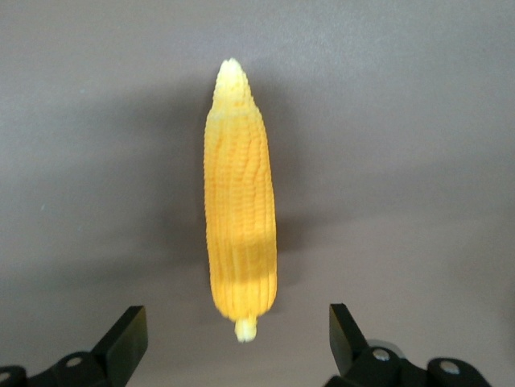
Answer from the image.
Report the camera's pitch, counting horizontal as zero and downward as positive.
about 71 deg
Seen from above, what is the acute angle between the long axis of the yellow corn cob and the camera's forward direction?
about 3 deg
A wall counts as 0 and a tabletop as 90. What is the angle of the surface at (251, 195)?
about 65 deg
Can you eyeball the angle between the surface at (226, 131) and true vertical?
about 78 deg
